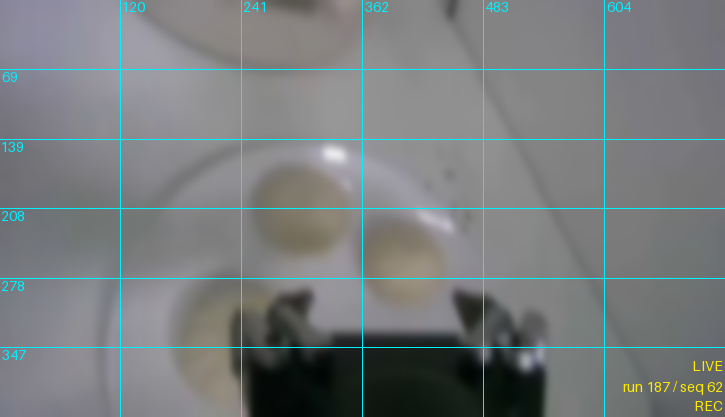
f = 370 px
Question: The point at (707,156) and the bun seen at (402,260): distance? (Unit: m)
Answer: 0.32 metres

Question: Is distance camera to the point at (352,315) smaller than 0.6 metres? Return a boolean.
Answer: true

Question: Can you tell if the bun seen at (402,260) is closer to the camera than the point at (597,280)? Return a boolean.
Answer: true

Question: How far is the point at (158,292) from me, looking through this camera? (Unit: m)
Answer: 0.26 metres

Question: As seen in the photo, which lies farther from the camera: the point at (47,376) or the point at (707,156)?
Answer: the point at (707,156)

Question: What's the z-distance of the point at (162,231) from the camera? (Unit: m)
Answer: 0.28 metres

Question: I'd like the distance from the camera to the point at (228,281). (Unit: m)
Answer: 0.30 metres

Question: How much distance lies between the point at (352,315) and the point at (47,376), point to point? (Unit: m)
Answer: 0.21 metres

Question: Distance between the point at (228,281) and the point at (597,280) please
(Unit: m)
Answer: 0.45 metres

